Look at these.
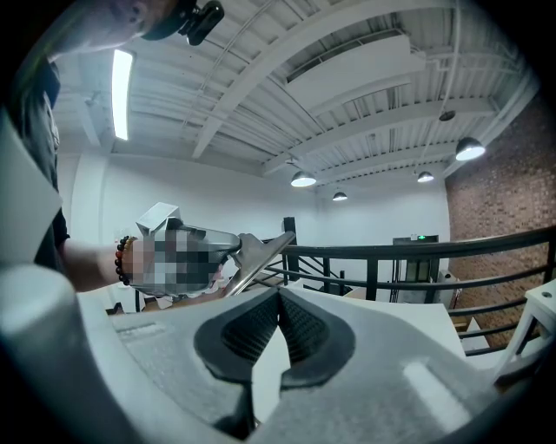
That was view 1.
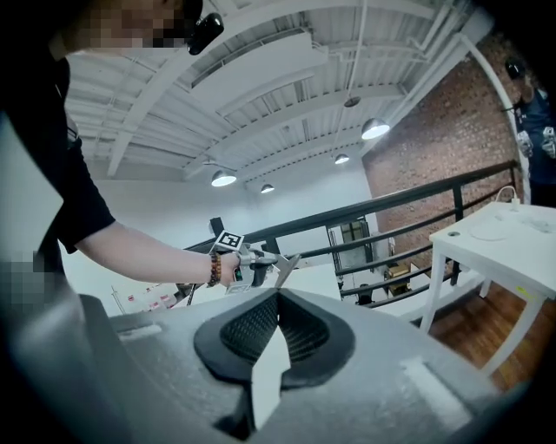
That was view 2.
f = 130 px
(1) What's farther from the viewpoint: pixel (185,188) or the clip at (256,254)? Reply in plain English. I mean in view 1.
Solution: Of pixel (185,188) and the clip at (256,254), the one sitting further away is pixel (185,188).
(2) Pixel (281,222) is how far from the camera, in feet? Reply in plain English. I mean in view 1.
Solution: The camera is separated from pixel (281,222) by 14 feet.
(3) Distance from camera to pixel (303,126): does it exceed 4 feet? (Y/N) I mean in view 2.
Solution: Y
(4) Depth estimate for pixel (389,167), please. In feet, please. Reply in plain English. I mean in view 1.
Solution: Relative to the camera, pixel (389,167) sits at a depth of 13 feet.
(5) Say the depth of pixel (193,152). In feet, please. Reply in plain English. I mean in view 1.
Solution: From the lens, pixel (193,152) is about 8 feet away.
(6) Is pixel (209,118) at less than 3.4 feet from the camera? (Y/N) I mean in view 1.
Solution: N
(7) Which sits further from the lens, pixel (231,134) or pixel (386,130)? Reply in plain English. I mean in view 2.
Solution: Checking pixel (386,130) against pixel (231,134), the farther from the camera turns out to be pixel (231,134).
